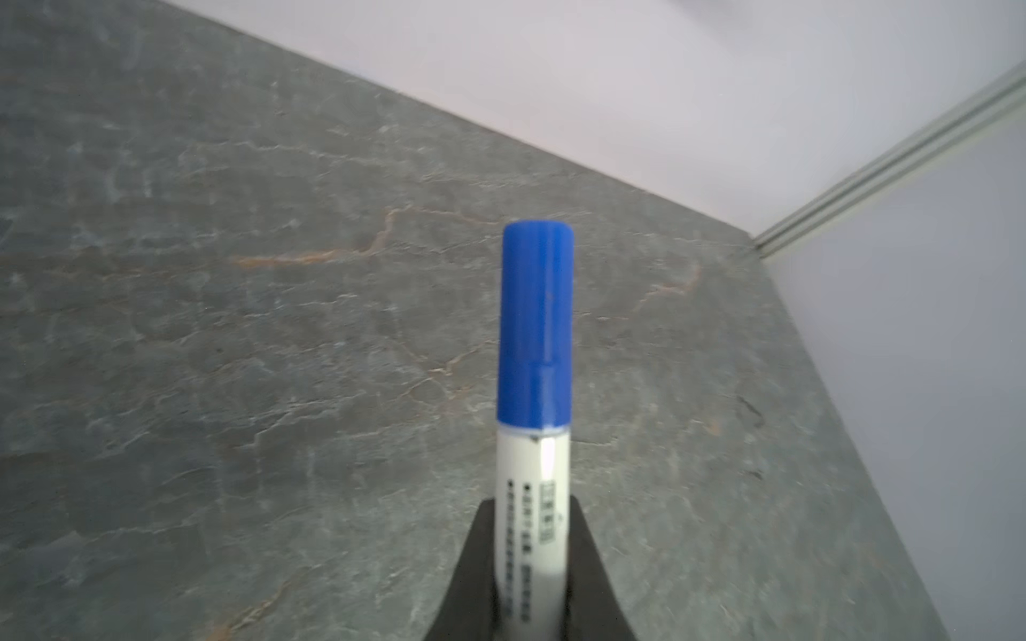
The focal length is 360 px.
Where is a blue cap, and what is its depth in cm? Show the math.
Position in the image: (532, 404)
Edges: (500, 323), (570, 325)
Size in the image = sqrt((570 - 500)**2 + (325 - 323)**2) = 70 px
True size ~ 1.3 cm
Distance = focal length * true size / size in the image = 360 * 1.3 / 70 = 6.7 cm
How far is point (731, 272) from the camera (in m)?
0.527
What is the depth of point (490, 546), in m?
0.068
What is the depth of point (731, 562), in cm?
29.2
